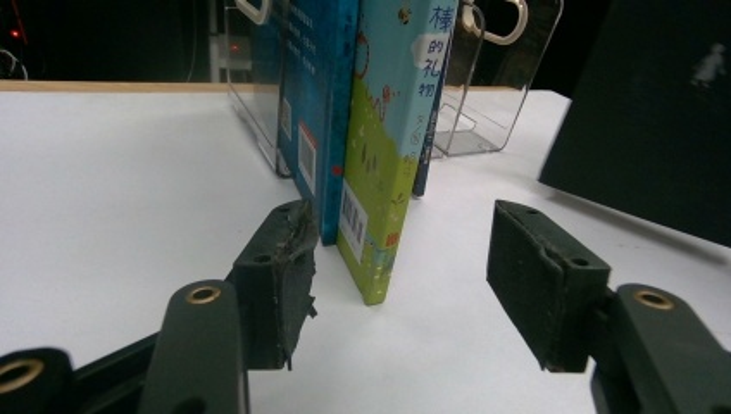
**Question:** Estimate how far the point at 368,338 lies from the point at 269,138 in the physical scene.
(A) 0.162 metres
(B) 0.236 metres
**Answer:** (A) 0.162 metres

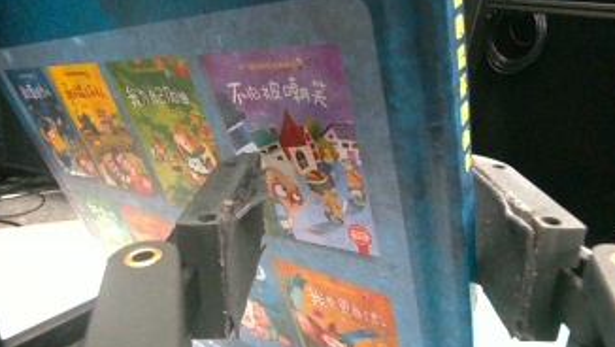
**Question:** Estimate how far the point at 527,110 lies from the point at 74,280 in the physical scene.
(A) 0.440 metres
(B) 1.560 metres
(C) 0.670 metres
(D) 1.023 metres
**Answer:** (B) 1.560 metres

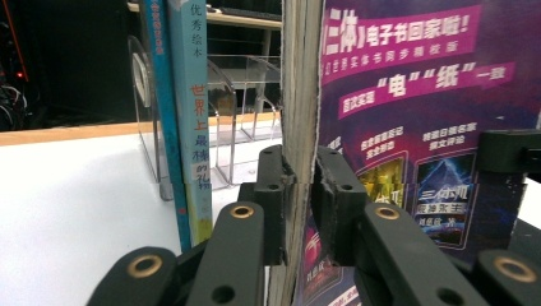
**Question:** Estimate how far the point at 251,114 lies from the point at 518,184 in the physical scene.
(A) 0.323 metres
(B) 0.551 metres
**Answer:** (A) 0.323 metres

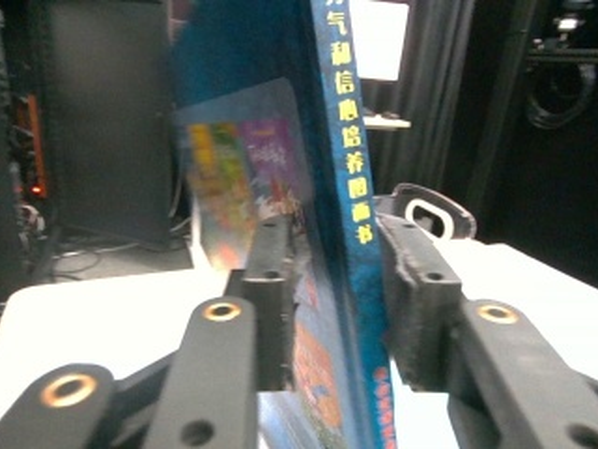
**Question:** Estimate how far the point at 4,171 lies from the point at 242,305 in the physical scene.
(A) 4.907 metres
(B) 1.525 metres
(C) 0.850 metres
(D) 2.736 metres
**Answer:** (B) 1.525 metres

